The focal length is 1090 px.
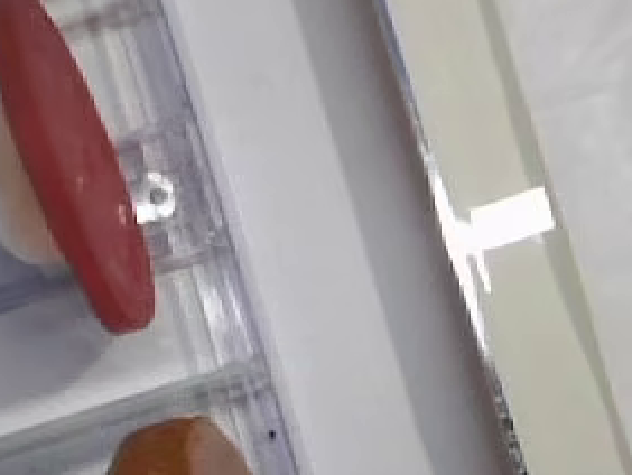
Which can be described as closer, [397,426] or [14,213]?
[14,213]

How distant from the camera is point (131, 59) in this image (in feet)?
1.05

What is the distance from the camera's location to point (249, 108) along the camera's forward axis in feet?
1.04

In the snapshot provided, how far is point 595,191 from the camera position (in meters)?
0.30

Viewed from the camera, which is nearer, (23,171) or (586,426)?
(23,171)

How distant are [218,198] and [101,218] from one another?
0.06 meters

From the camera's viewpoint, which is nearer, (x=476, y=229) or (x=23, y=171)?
(x=23, y=171)

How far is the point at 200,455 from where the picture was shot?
0.23 m

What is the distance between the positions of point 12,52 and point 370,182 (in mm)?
110

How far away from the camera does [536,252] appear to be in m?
0.30

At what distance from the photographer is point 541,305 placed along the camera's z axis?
301mm

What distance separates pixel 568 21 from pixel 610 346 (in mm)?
93

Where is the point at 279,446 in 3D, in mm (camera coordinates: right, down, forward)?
(-10, 58, 301)

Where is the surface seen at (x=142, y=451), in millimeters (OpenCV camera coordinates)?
(-35, 44, 226)

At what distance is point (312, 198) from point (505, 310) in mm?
63

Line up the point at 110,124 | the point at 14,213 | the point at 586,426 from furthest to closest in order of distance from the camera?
the point at 110,124 > the point at 586,426 > the point at 14,213

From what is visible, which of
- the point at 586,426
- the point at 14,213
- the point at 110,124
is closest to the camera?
the point at 14,213

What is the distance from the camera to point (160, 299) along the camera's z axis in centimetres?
31.0

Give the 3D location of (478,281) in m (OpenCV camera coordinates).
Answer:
(0.045, 0.012, 0.304)

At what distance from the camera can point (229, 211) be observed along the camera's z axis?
1.024 ft

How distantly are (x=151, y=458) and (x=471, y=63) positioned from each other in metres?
0.15

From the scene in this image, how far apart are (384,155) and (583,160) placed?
5.6 cm

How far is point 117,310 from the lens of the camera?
248 mm
